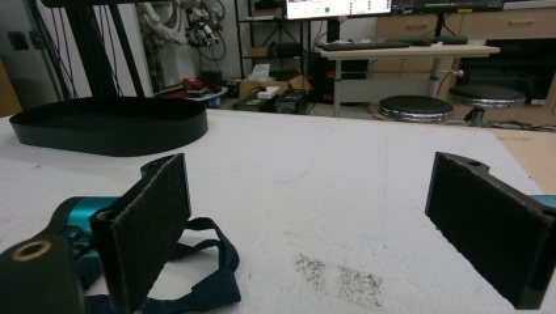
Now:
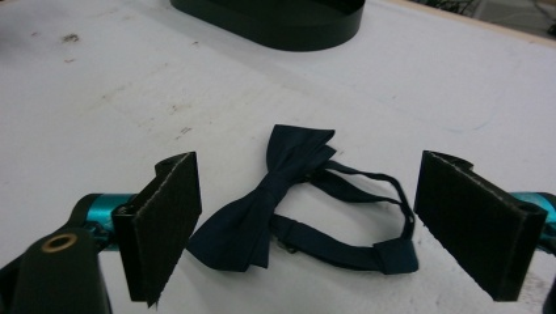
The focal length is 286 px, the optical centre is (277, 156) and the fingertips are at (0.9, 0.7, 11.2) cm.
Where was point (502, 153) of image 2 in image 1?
[322, 188]
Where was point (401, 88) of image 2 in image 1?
[240, 162]
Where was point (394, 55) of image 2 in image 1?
[235, 143]
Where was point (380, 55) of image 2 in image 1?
[224, 145]
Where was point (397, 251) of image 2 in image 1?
[212, 283]
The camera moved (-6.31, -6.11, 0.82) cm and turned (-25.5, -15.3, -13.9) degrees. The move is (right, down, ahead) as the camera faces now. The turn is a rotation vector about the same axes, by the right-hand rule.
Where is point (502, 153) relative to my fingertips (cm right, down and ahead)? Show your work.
Same point in image 1: (322, 188)
Lens distortion: small
Without the rotation = (322, 188) rotated by (25.5, 15.3, 13.9) degrees = (417, 77)
Shift in x = 417 - 502 = -85 px
Pixels from centre = 417 - 277 = 140 px
Depth = (focal length * move right - pixels from centre * move ahead) / shift = (286 * (-6.31) - 140 * 0.82) / (-85) = (-1804.66 - 114.8) / (-85) = -1919.46 / (-85) = 22.6 cm
Right of the camera ~ 18.0 cm
Down from the camera ~ -0.2 cm
From the fingertips = (right, down, depth) - fingertips = (18.0, -0.2, 22.6) - (0.9, 0.7, 11.2) = (17.1, -0.9, 11.4) cm
Between the fingers? no
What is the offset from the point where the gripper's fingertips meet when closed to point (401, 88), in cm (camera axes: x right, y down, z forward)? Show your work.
Same point in image 1: (240, 162)
Lens distortion: small
Without the rotation = (240, 162) rotated by (25.5, 15.3, 13.9) degrees = (334, 27)
Shift in x = 334 - 401 = -67 px
Pixels from centre = 334 - 277 = 57 px
Depth = (focal length * move right - pixels from centre * move ahead) / shift = (286 * (-6.31) - 57 * 0.82) / (-67) = (-1804.66 - 46.74) / (-67) = -1851.4 / (-67) = 27.6 cm
Right of the camera = (x - centre x) * depth / focal length = (401 - 277) * 27.6 / 286 = 12.0 cm
Down from the camera = (y - centre y) * depth / focal length = (88 - 156) * 27.6 / 286 = -6.6 cm
From the fingertips = (right, down, depth) - fingertips = (12.0, -6.6, 27.6) - (0.9, 0.7, 11.2) = (11.1, -7.3, 16.4) cm
Between the fingers? no
